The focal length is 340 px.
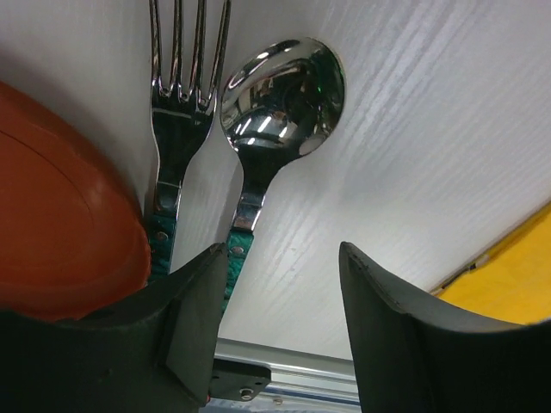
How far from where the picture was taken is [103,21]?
0.350 feet

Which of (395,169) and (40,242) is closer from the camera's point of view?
(395,169)

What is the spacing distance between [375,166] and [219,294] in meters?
0.09

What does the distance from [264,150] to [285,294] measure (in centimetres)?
12.0

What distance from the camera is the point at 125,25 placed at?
108 mm

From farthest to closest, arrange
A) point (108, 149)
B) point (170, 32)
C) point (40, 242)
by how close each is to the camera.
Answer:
point (40, 242) > point (108, 149) > point (170, 32)

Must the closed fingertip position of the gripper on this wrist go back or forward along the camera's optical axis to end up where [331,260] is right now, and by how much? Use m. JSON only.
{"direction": "forward", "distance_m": 0.045}

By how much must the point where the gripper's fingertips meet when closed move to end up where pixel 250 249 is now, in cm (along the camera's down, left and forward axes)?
(0.5, 1.8, 4.0)

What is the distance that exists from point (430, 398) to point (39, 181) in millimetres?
172

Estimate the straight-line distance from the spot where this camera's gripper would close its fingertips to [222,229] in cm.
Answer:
4.2

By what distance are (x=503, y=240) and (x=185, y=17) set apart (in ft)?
0.61

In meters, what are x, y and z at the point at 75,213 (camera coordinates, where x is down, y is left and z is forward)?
(0.003, 0.102, 0.166)

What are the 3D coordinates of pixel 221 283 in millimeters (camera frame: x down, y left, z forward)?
(30, 23, 131)

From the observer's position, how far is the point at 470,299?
220 mm

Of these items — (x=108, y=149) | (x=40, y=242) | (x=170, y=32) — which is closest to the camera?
(x=170, y=32)

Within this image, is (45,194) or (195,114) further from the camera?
(45,194)

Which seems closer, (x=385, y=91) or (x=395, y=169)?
(x=385, y=91)

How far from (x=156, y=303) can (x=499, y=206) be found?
16.2cm

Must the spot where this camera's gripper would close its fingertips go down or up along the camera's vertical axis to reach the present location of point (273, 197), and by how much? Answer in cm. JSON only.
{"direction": "up", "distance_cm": 2.4}

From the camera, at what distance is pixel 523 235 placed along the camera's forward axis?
175mm

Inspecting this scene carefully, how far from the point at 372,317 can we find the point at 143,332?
2.27 inches

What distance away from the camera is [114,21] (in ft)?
0.35

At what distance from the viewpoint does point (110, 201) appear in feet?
0.50

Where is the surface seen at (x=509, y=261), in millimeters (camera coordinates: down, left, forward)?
(32, -132, 192)

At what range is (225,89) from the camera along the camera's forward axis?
0.12 meters

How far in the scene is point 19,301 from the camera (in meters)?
0.20

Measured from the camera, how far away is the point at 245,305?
0.761ft
